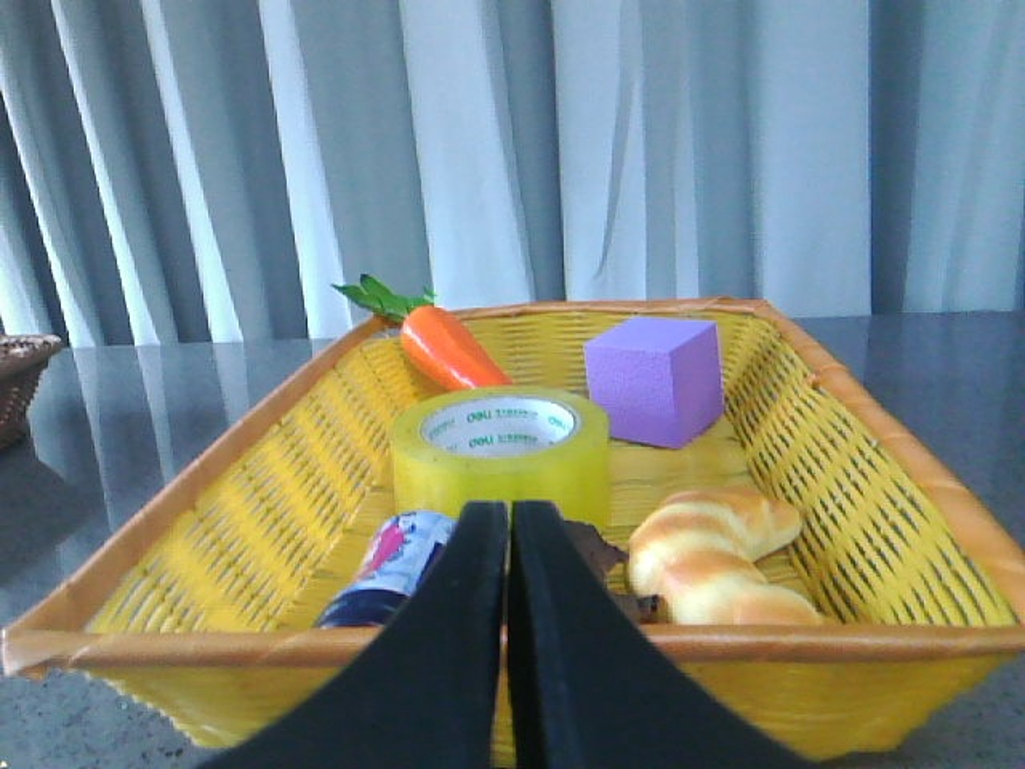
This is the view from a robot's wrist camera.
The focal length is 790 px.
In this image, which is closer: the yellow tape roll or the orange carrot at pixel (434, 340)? The yellow tape roll is closer to the camera.
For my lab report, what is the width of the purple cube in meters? It's about 0.082 meters across.
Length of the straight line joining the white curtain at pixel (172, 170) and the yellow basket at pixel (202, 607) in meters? roughly 0.615 meters
